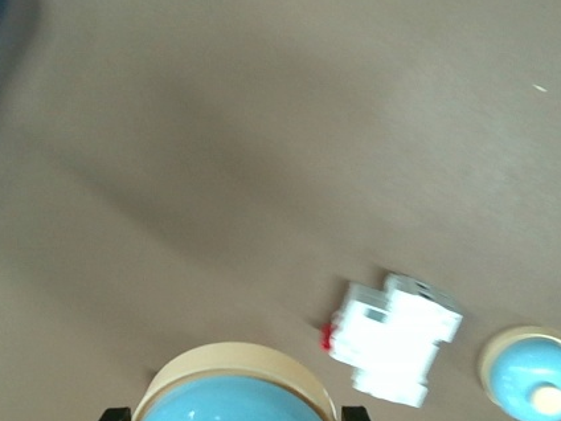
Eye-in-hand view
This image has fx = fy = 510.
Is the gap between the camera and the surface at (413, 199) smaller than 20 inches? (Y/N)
Y
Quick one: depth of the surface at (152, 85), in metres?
roughly 0.347 metres
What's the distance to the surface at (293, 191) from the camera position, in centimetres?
roughly 35.1 centimetres
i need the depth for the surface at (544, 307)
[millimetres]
roughly 346 millimetres
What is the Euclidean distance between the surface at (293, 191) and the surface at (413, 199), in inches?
roughly 3.2 inches
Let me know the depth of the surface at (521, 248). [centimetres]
roughly 34.0 centimetres
